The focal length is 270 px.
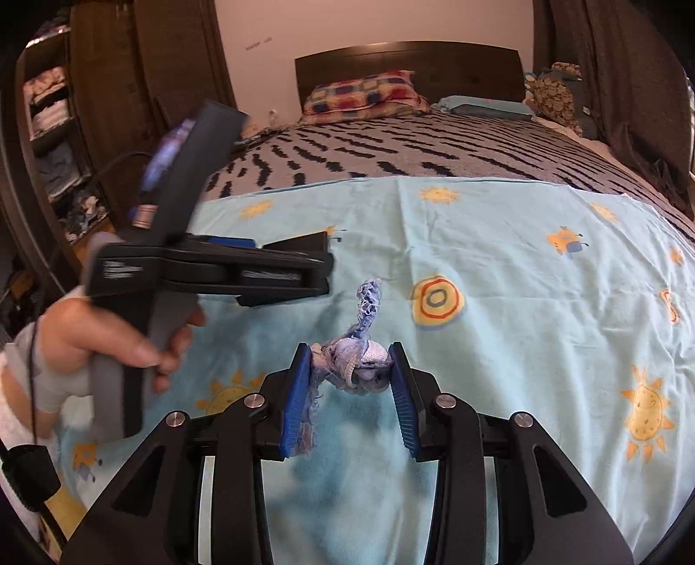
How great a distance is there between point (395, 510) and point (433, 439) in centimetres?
6.7

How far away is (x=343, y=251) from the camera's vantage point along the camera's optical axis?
265mm

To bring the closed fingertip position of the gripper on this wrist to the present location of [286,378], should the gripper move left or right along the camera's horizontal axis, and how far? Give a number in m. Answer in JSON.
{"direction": "left", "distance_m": 0.023}

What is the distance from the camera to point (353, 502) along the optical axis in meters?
0.10

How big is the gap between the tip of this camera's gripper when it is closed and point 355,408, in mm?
35

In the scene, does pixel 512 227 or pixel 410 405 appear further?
pixel 512 227

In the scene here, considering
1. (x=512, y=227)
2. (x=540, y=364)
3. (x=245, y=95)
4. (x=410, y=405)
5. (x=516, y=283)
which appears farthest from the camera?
(x=245, y=95)

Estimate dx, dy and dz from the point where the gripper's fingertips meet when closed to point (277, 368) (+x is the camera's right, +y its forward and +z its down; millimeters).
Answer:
(-48, 43, 20)

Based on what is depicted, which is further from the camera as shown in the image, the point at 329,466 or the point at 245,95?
the point at 245,95

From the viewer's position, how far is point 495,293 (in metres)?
0.18

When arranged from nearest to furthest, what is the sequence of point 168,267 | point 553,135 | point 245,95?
point 168,267
point 553,135
point 245,95

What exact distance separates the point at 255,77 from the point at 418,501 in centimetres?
215.7

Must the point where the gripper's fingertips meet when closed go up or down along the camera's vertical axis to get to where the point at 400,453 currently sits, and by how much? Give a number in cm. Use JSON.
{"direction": "down", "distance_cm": 4.8}

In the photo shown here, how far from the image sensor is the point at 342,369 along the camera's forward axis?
101 millimetres

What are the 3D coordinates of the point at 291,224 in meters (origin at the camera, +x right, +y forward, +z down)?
(-0.072, 0.339, -0.080)

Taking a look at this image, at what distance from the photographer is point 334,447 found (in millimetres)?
124

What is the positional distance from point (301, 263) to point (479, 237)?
0.19 metres

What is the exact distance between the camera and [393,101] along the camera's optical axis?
1.08m

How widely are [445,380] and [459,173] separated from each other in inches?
14.95

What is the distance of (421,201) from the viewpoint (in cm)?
32.0

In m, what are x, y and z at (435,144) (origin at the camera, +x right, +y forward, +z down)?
(0.223, 0.580, -0.356)

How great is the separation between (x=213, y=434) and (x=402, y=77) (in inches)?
65.15

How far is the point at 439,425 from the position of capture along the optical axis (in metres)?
0.07

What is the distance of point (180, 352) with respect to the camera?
14.5 centimetres

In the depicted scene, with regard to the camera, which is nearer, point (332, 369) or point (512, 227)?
point (332, 369)

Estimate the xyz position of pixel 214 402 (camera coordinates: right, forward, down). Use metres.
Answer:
(-0.091, 0.156, 0.080)

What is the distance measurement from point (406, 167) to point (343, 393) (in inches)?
16.66
